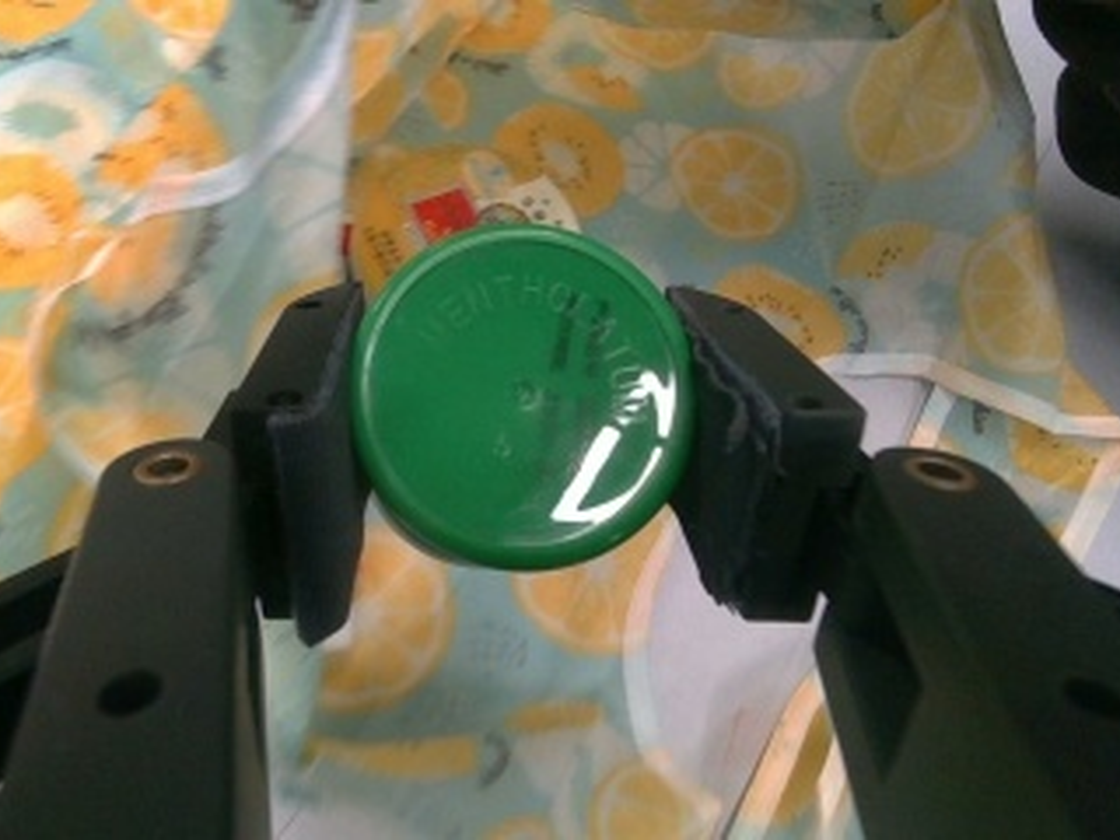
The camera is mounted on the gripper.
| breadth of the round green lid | 0.03 m |
